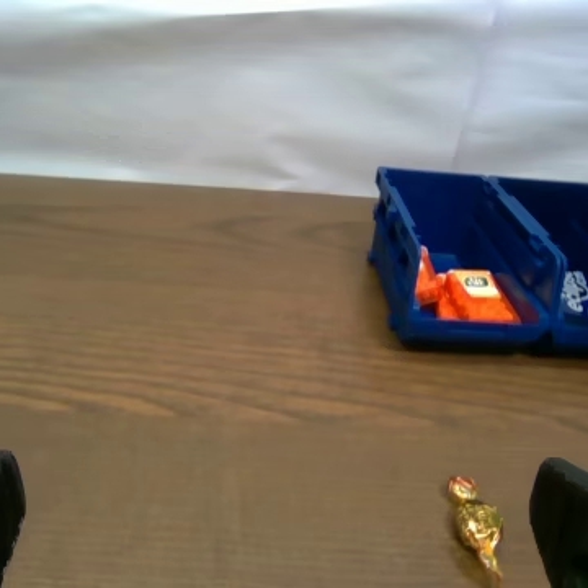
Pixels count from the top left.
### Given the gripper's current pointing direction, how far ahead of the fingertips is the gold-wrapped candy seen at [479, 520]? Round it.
roughly 12 centimeters

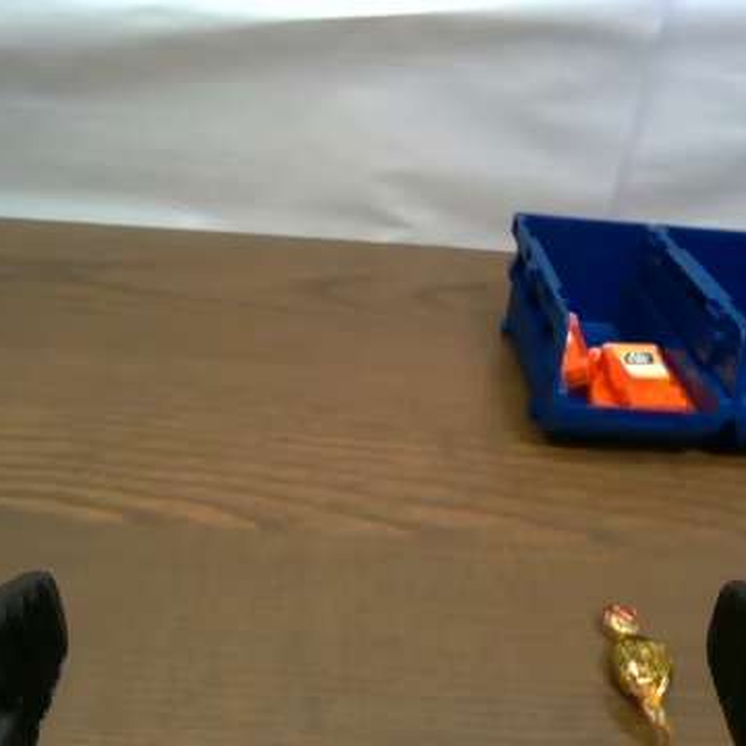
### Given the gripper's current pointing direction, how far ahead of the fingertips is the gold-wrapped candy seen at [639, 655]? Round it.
roughly 13 centimeters

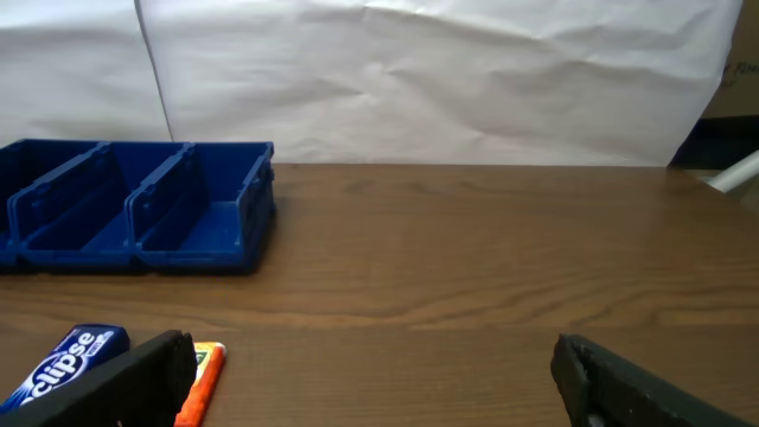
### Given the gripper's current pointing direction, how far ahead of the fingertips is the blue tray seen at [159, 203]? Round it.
roughly 25 centimeters

